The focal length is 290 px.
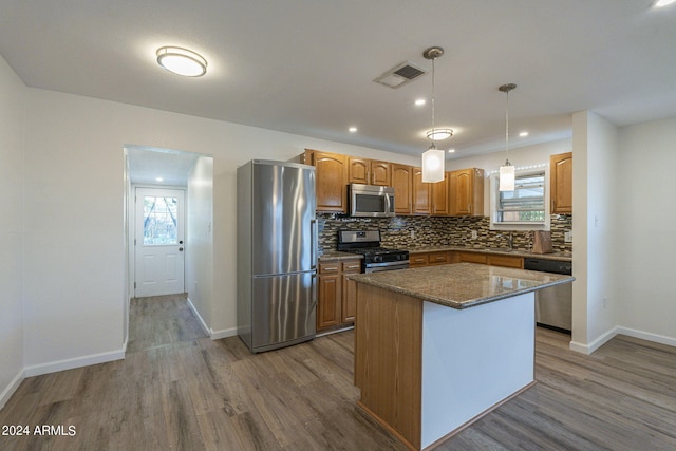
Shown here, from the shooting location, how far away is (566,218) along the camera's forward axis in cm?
401

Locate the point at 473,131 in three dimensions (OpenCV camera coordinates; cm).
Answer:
(174, -120, 375)

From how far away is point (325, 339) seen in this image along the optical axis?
345cm

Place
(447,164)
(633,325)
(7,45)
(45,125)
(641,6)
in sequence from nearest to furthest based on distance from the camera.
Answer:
1. (641,6)
2. (7,45)
3. (45,125)
4. (633,325)
5. (447,164)

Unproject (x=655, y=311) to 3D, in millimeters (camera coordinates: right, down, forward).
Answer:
(3671, 990, 3383)

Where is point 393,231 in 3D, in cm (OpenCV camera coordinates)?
(94, 11, 495)

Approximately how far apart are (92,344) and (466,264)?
12.0 ft

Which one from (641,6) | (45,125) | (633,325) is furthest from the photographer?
(633,325)

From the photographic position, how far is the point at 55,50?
6.55 ft

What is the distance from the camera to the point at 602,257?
3.31 m

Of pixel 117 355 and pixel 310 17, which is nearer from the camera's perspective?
pixel 310 17

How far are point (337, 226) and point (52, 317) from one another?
10.4 feet

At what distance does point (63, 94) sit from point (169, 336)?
2715 mm

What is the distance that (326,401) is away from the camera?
7.23 ft

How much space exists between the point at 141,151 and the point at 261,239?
6.65ft

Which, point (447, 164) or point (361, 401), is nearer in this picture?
point (361, 401)

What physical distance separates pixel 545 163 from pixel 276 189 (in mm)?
3848

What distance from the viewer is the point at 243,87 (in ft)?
8.34

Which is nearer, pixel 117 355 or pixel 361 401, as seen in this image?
pixel 361 401

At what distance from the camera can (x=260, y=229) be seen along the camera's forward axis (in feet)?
10.1

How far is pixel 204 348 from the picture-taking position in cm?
318

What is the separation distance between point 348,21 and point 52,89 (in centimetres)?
272

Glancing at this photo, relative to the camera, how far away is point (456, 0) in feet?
5.03
